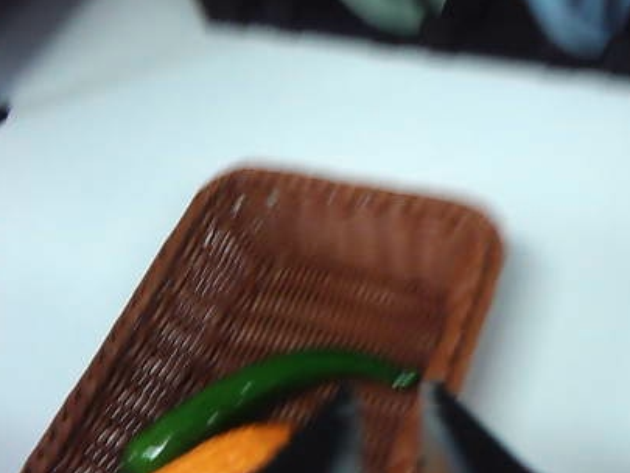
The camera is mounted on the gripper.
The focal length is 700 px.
Input: Can you see the basket? Yes or no?
Output: yes
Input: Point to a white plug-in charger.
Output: I can't see the white plug-in charger here.
